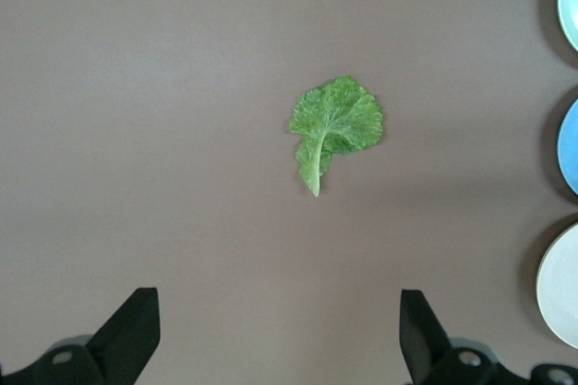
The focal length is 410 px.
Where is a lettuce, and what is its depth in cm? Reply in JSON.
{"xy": [338, 118], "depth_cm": 58.1}
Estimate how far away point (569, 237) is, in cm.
60.1
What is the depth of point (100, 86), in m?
0.60
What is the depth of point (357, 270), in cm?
63.3
